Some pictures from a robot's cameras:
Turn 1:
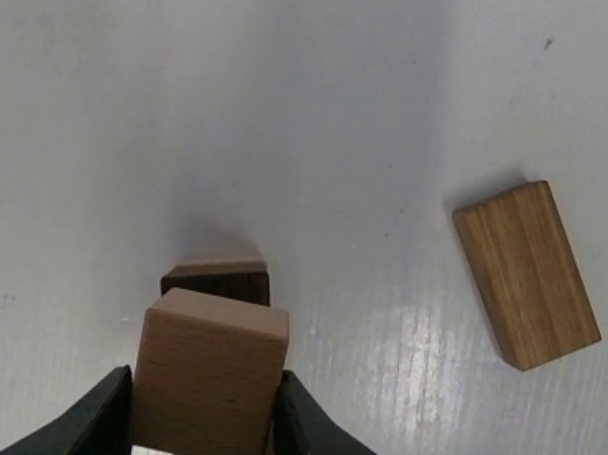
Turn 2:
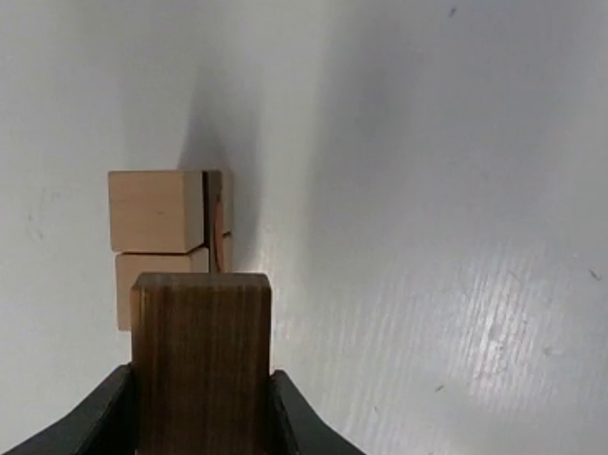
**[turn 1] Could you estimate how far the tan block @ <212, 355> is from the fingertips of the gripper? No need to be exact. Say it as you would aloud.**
One centimetre

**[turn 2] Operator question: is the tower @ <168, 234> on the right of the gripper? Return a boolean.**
False

